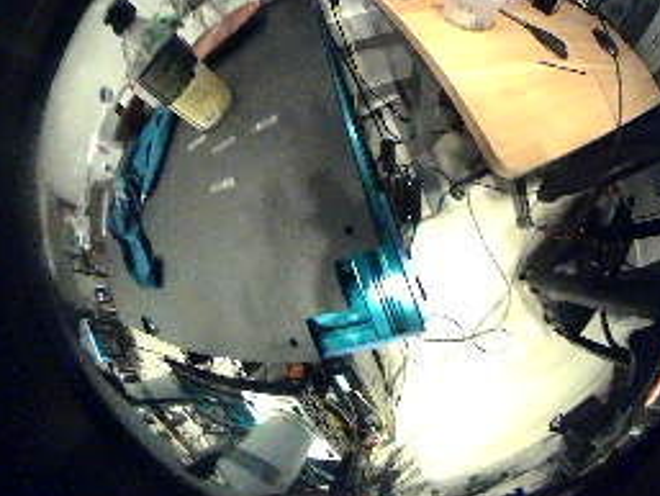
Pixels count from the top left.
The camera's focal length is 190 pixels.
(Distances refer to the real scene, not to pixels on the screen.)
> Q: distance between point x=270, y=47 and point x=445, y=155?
912mm
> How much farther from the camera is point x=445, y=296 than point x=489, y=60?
720mm
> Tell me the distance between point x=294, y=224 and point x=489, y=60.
339mm
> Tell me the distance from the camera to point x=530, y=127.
108mm
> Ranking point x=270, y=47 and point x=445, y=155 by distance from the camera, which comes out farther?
point x=445, y=155
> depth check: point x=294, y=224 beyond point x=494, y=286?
no
